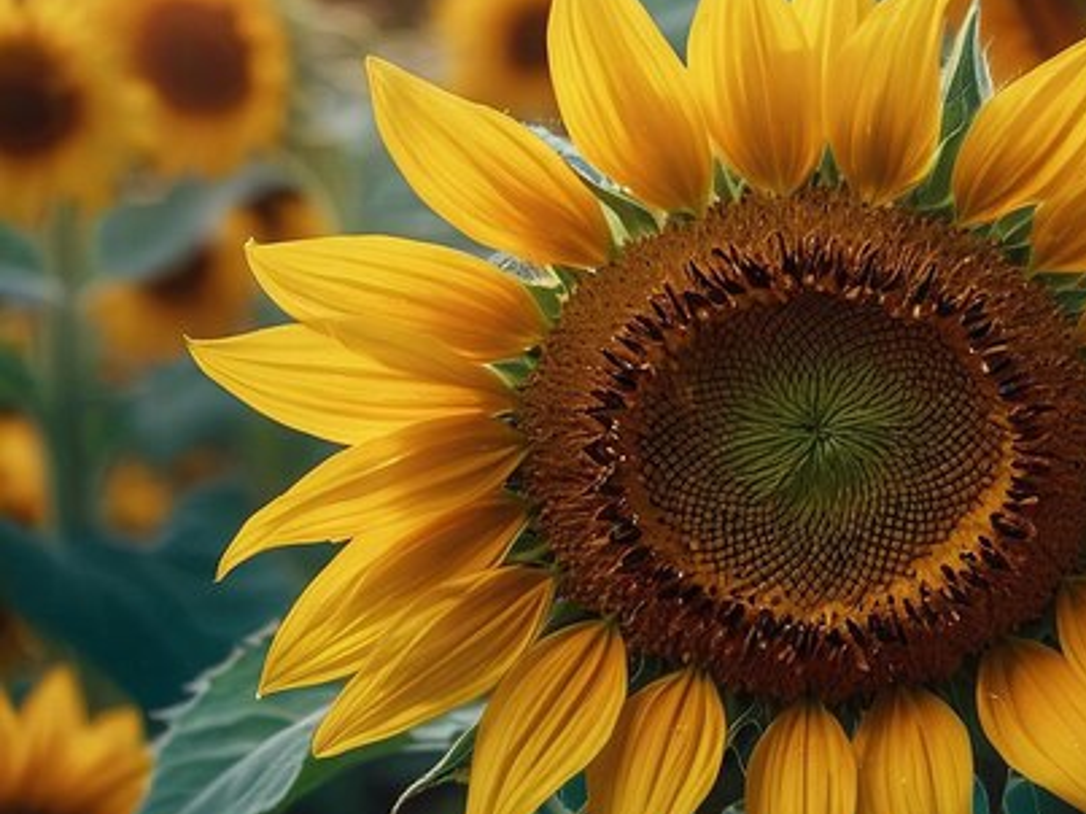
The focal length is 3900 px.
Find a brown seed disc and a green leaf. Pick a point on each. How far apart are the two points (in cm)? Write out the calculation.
Brown seed disc: pixel (809, 446), depth ≈ 81.1 cm
Green leaf: pixel (246, 753), depth ≈ 85.8 cm
Offset in the image plane ≈ 14.2 cm
Depth offset = 85.8 - 81.1 = 4.7 cm
Distance = √(offset in the image plane² + depth offset²) = √(14.2² + 4.7²) = 15.0 cm
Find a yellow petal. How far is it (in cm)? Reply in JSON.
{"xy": [340, 384], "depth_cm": 77.9}
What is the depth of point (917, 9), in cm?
77.3
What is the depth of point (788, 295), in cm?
80.2
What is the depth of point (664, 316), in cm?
79.7
